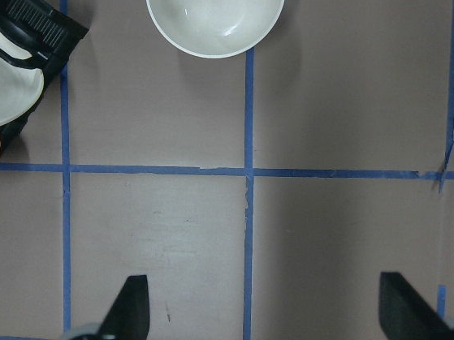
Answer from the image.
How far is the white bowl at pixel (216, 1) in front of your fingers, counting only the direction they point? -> about 31.9 centimeters
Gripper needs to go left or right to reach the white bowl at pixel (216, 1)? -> left
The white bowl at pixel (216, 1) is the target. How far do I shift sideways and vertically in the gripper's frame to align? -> 3.4 centimeters to the left; 19.9 centimeters up
